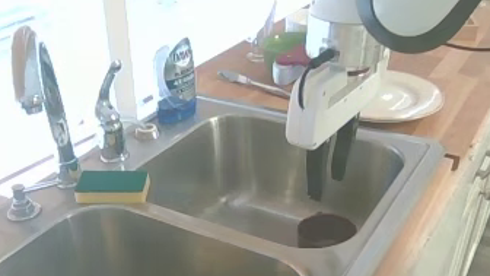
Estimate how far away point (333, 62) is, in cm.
63.0
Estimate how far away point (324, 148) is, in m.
0.680
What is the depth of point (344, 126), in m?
0.745
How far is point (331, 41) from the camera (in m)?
0.620
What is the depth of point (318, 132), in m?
0.631
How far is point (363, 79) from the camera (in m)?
0.701
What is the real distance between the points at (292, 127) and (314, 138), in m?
0.026
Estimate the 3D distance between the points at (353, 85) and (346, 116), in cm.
3.6
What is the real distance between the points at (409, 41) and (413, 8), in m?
0.032
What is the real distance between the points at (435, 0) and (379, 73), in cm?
26.1
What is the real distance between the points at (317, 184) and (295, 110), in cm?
12.8
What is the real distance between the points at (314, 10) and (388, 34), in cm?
13.6
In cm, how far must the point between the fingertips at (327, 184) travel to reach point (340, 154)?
4.5
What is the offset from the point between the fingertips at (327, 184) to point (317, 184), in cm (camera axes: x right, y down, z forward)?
-2.1, 0.2, -4.5
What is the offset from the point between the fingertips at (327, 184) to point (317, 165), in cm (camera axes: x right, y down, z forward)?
-2.5, -2.0, -6.4
